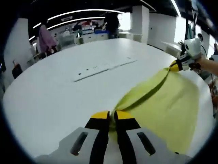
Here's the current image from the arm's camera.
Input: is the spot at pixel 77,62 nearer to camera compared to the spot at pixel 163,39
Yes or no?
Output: Yes.
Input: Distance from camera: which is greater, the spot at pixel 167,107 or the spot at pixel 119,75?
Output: The spot at pixel 119,75.
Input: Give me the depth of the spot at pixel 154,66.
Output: 28.0 cm.
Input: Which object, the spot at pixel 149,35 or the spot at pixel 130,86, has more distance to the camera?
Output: The spot at pixel 149,35.
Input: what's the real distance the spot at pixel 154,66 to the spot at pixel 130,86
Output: 18.7 cm.
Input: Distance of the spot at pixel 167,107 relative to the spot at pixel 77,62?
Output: 37.3 cm.
